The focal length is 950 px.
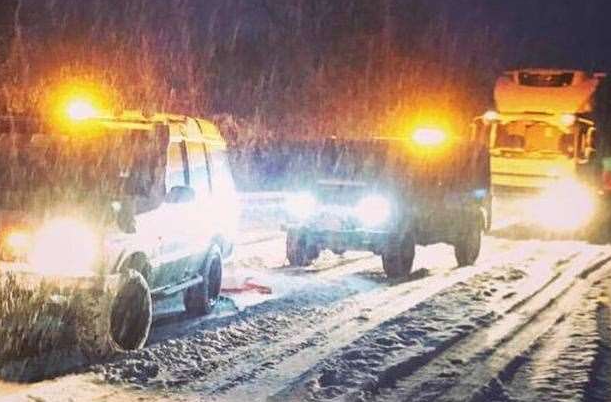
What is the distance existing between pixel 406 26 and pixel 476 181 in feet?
108

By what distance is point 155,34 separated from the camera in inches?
1721

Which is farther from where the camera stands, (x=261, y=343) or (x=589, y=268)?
(x=589, y=268)

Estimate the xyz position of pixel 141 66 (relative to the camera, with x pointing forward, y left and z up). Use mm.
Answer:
(42391, 7293, 5980)

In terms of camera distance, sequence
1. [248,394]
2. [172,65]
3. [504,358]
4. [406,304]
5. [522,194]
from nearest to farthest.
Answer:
1. [248,394]
2. [504,358]
3. [406,304]
4. [522,194]
5. [172,65]

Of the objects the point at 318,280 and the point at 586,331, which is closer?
the point at 586,331

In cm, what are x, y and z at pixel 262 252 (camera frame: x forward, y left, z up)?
(1754, 80, -95)

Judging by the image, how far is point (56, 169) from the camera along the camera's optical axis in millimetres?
9321

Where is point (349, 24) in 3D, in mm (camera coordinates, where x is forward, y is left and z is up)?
(47234, -2185, 8756)

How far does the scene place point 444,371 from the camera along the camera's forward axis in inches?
320

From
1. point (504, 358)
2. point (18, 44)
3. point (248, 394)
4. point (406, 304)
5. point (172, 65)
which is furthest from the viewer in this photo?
point (172, 65)

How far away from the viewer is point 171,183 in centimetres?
975

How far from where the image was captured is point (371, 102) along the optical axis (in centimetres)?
4699

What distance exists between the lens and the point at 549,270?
15.6 meters

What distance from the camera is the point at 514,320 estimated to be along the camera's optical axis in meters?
10.7

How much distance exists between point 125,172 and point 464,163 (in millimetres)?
8422

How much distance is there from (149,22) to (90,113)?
34.1 metres

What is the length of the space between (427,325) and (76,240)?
4.02 metres

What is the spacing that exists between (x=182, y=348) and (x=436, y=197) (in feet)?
24.2

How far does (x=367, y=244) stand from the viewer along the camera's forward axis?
1447 centimetres

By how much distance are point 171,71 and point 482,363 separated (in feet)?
126

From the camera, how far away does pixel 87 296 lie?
8.07 m

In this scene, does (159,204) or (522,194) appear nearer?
(159,204)
